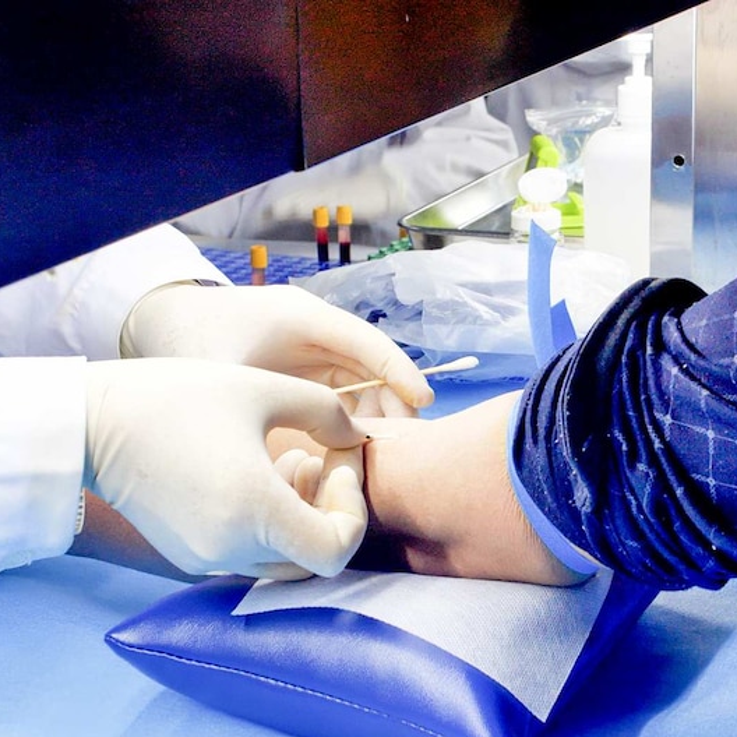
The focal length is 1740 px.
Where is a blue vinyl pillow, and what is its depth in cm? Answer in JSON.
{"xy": [387, 658], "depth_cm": 86.6}
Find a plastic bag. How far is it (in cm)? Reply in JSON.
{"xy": [471, 299], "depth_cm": 123.4}
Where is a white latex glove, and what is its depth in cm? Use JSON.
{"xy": [274, 337], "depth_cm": 102.9}
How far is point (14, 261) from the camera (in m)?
0.61
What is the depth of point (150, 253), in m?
1.11
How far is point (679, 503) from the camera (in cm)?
79.7
